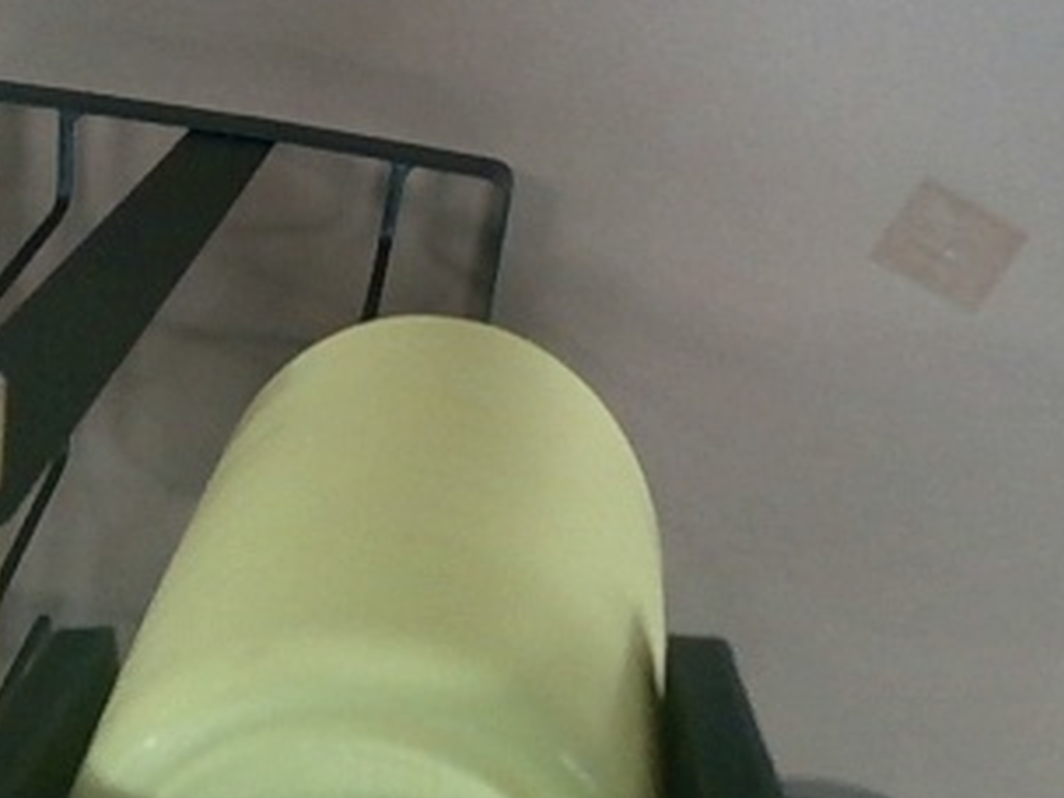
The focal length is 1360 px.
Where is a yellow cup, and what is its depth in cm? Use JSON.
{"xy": [365, 796], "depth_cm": 11.2}
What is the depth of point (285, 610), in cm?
12.3
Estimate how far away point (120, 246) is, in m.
0.25
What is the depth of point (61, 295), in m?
0.23
